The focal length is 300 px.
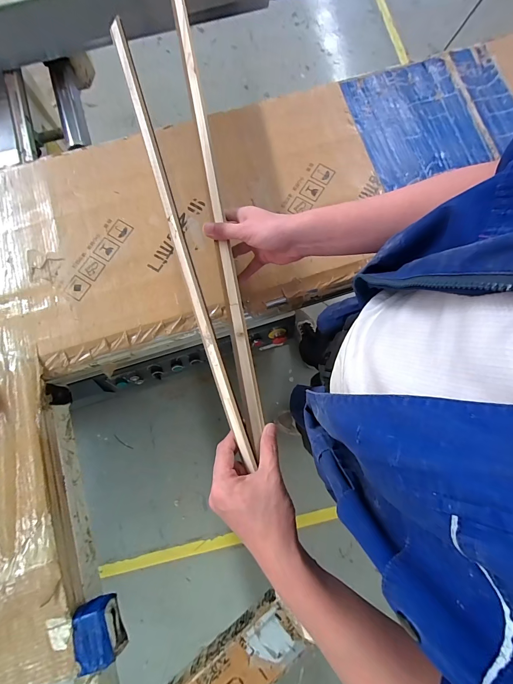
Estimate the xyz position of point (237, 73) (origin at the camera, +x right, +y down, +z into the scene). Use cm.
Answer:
(-10.3, -145.8, 164.6)

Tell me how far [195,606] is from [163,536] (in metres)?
0.454

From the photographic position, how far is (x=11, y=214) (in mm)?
554

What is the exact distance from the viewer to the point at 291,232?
0.381 m

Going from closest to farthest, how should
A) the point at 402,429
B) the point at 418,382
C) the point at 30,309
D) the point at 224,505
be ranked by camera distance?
the point at 402,429
the point at 418,382
the point at 224,505
the point at 30,309

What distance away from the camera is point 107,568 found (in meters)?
1.273

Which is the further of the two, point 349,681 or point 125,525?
point 125,525

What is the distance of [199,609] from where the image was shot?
1.433 metres

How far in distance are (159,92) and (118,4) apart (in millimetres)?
1574

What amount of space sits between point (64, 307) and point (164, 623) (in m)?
1.548

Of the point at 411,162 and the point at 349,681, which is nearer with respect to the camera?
the point at 349,681

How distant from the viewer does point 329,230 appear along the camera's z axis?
0.374 metres

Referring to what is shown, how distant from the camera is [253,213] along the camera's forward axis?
39.5 cm

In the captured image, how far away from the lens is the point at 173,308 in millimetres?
526

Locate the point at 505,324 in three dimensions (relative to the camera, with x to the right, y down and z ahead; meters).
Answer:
(0.143, -0.010, 0.174)

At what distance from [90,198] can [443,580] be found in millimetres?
691

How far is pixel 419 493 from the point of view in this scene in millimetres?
158

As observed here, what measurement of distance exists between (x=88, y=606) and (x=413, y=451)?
21.90 inches

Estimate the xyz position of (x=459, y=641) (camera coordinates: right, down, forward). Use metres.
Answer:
(0.098, 0.144, 0.146)

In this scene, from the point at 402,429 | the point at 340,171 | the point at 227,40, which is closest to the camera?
the point at 402,429

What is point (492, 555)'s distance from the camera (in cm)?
12.9

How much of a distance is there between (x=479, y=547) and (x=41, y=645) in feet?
1.990

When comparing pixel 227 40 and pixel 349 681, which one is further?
pixel 227 40
